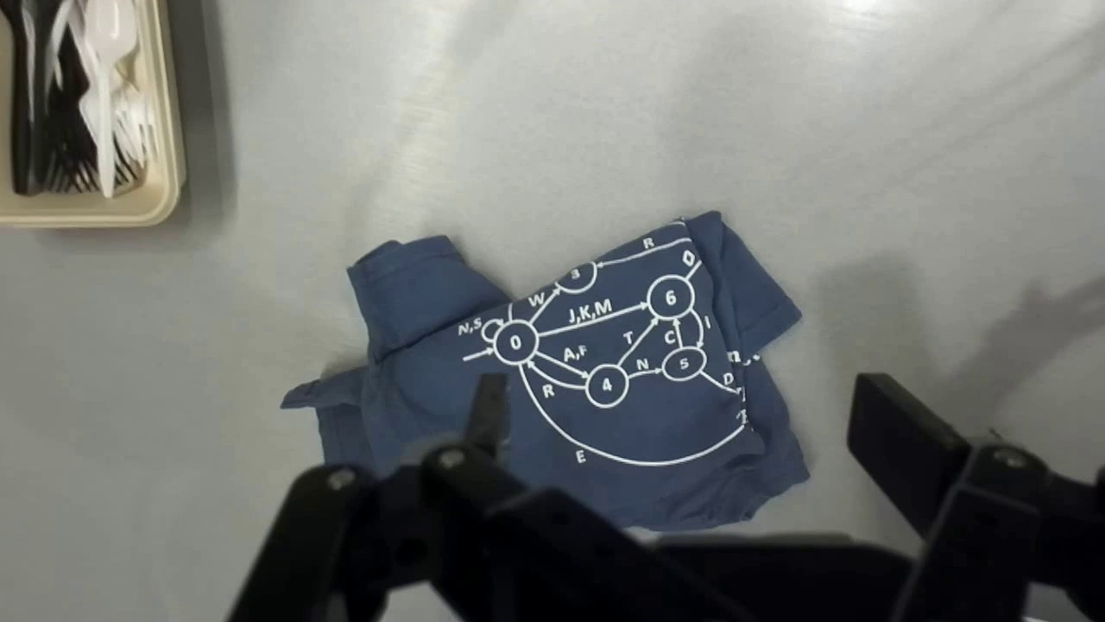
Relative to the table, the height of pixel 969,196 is 0 centimeters.
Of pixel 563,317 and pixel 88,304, pixel 563,317 is higher.
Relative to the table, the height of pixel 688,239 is 3 centimeters.
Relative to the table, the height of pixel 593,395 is 5 centimeters.
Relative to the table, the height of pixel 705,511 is 2 centimeters.
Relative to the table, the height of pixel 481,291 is 3 centimeters.
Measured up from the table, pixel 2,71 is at 2 centimeters.
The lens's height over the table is 43 centimeters.
